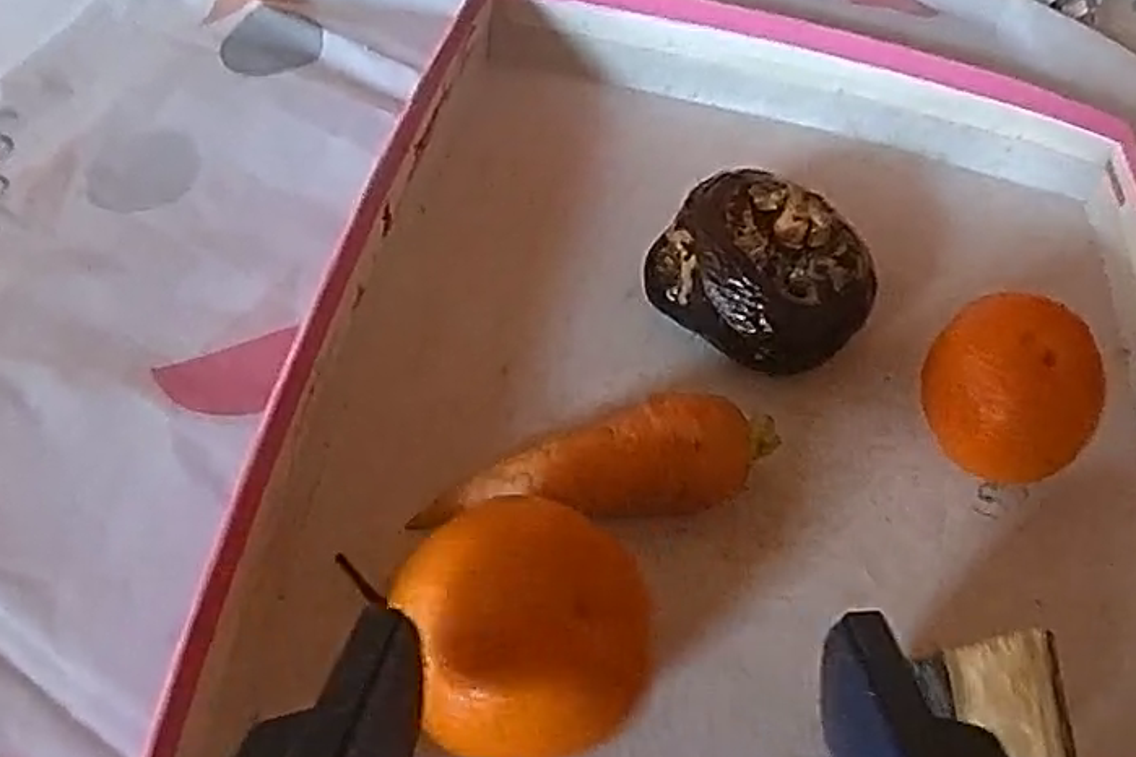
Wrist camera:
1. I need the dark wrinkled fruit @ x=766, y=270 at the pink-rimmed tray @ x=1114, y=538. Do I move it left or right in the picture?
right
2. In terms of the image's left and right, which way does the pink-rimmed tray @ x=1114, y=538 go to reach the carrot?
left
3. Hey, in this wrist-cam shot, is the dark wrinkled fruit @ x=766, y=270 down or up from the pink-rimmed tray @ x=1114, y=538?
up
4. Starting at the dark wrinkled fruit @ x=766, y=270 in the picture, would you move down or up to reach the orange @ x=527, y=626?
down
